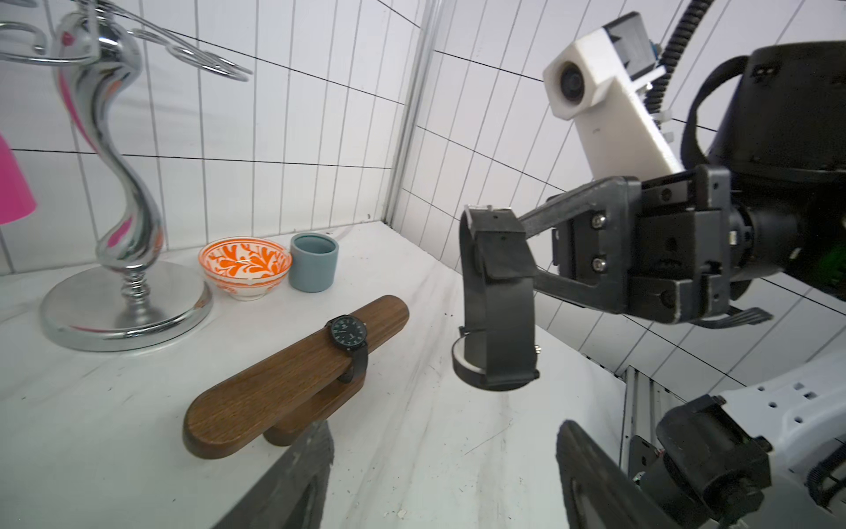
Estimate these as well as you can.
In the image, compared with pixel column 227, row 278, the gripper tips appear lower.
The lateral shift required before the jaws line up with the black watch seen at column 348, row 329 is 0.099 meters left.
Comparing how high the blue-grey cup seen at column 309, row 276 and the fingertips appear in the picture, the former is higher.
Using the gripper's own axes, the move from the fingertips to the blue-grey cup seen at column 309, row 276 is 0.209 meters left, 0.146 meters down and 0.363 meters forward.
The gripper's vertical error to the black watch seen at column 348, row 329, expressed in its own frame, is 0.120 meters down.
